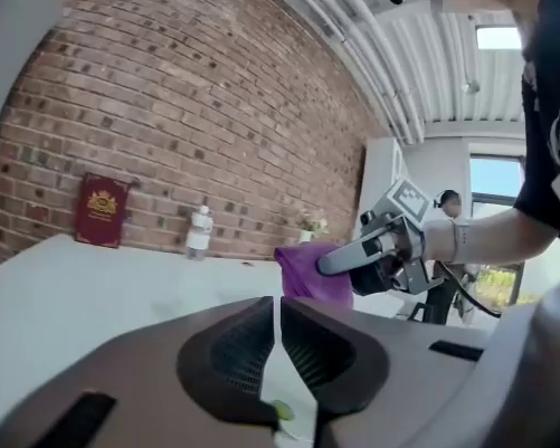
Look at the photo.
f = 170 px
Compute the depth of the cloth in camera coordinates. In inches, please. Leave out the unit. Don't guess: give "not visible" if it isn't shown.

8.4

